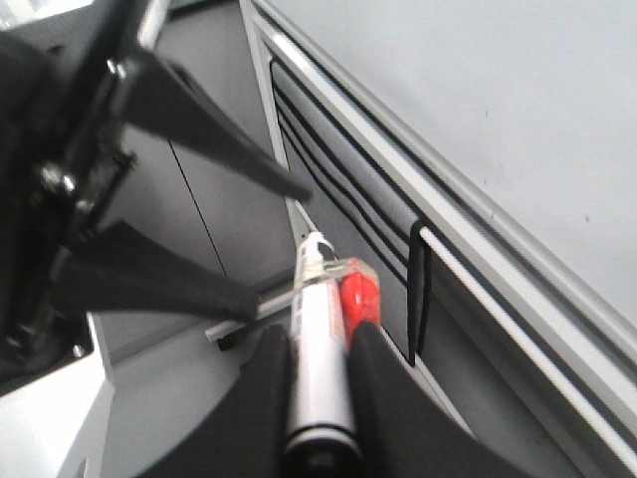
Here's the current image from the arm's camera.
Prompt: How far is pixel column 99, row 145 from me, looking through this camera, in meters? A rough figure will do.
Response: 0.17 meters

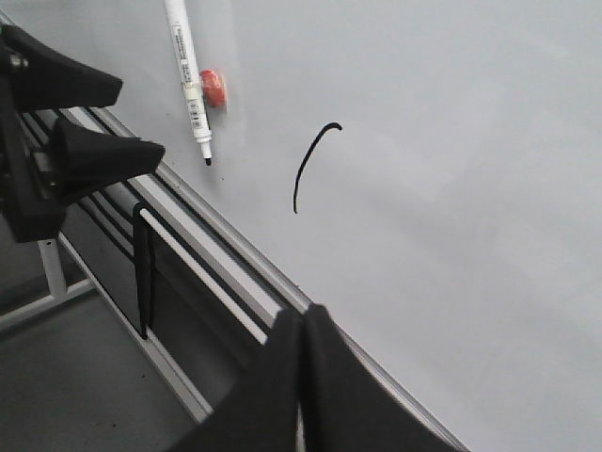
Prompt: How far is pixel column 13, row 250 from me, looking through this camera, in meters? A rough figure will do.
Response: 1.04 meters

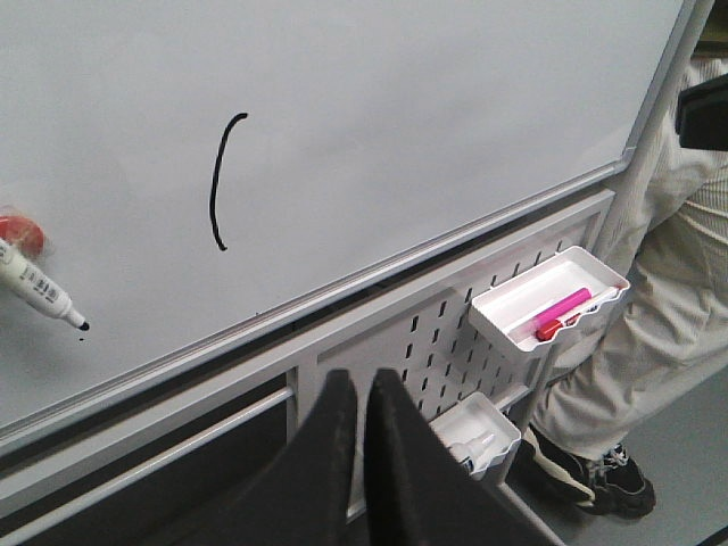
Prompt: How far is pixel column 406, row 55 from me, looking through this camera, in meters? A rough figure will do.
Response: 0.36 meters

